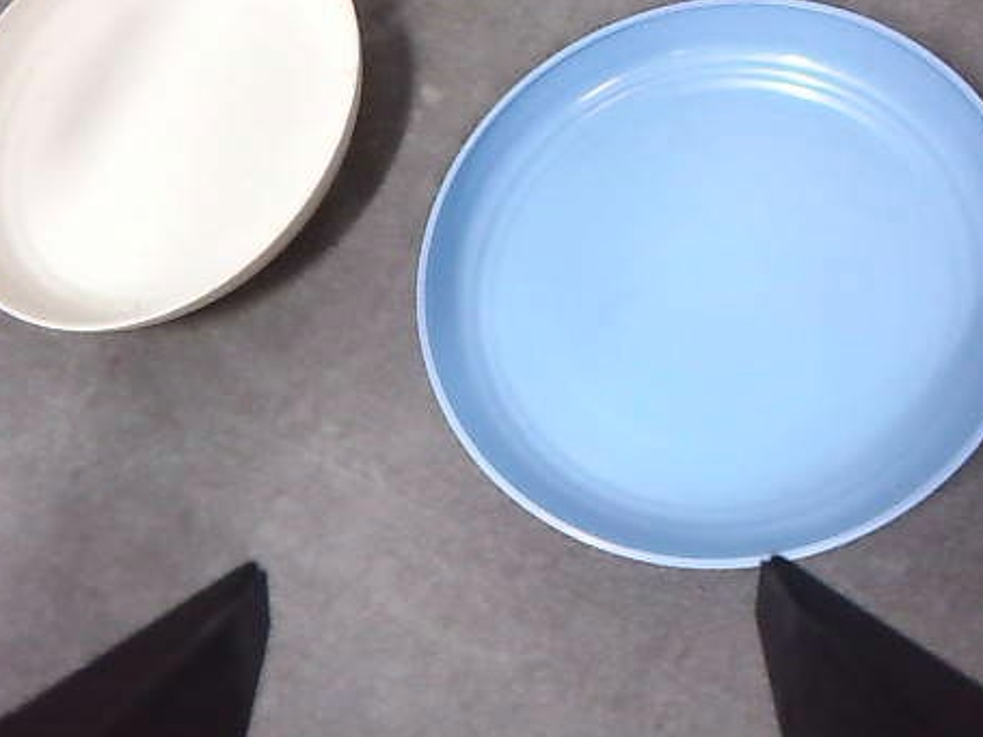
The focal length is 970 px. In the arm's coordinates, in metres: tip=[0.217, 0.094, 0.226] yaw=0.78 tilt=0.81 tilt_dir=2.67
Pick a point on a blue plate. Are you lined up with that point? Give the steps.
Blue plate: pixel (731, 273)
Where the gripper would land, going straight down: (719, 693)
Gap right in the image ~ 0.016 m
Gap up in the image ~ 0.136 m
Image right, in the arm's axes = (cos(yaw), sin(yaw)) = (cos(0.78), sin(0.78)) = (0.711, 0.703)
Image up, in the arm's axes = (-sin(yaw), cos(yaw)) = (-0.703, 0.711)
Move = gap right * image right + gap up * image up = 0.016 * (0.711, 0.703) + 0.136 * (-0.703, 0.711) = (-0.084, 0.108) m
New position = tip + move = (0.217, 0.094) + (-0.084, 0.108) = (0.133, 0.202) m
Length of the move = sqrt((-0.084)**2 + 0.108**2) = 0.137 m
Lined up (within 0.02 m)? 0.137 >= 0.02, so no
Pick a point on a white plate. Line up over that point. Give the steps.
White plate: pixel (152, 111)
Where the gripper would land, going straight down: (719, 693)
Gap right in the image ~ -0.227 m
Gap up in the image ~ 0.246 m
Image right, in the arm's axes = (cos(yaw), sin(yaw)) = (cos(0.78), sin(0.78)) = (0.711, 0.703)
Image up, in the arm's axes = (-sin(yaw), cos(yaw)) = (-0.703, 0.711)
Move = gap right * image right + gap up * image up = -0.227 * (0.711, 0.703) + 0.246 * (-0.703, 0.711) = (-0.334, 0.015) m
New position = tip + move = (0.217, 0.094) + (-0.334, 0.015) = (-0.117, 0.109) m
Length of the move = sqrt((-0.334)**2 + 0.015**2) = 0.334 m
Lined up to begin with (within 0.02 m)? 0.334 >= 0.02, so no
